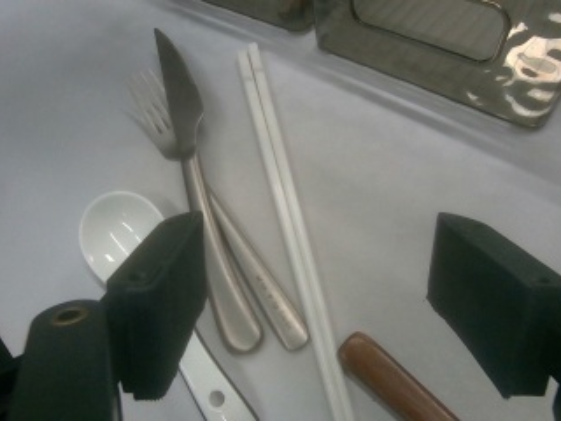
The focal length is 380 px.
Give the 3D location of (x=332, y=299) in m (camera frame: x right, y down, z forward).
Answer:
(0.024, 0.041, 0.175)

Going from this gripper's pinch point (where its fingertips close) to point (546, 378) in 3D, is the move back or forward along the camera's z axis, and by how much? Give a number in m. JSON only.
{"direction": "back", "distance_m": 0.043}

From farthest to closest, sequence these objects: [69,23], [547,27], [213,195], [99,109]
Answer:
[69,23] > [99,109] > [213,195] > [547,27]

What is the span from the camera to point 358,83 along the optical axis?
241mm

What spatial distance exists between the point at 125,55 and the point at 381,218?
0.24 m

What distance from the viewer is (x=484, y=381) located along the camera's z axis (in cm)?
14.9

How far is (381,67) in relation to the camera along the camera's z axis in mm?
235

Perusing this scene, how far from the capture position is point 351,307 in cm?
17.2

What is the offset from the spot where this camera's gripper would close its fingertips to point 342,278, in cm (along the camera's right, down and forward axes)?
(2.0, 2.5, 6.7)

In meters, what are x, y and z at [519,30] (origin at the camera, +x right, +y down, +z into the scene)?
(0.105, -0.079, 0.165)

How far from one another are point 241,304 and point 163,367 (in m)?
0.10

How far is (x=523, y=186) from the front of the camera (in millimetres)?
187

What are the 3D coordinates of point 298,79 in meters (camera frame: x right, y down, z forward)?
(0.012, -0.086, 0.251)

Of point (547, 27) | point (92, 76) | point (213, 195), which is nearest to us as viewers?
point (547, 27)

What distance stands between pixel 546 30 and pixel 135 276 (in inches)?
7.29

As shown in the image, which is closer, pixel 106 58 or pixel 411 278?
pixel 411 278

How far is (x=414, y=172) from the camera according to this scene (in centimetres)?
20.2

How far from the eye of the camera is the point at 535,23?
0.16 m

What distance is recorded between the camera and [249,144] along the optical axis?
0.23m

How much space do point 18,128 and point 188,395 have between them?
0.23 m

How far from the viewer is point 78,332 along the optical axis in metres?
0.06

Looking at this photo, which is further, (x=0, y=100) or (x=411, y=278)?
(x=0, y=100)

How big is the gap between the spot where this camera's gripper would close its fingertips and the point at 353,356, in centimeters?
7.2

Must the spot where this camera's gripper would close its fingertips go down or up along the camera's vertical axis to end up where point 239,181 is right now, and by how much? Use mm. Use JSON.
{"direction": "up", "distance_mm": 23}

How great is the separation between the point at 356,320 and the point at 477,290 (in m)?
0.09

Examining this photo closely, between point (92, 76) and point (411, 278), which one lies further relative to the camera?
point (92, 76)

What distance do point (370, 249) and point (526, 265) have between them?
0.368 ft
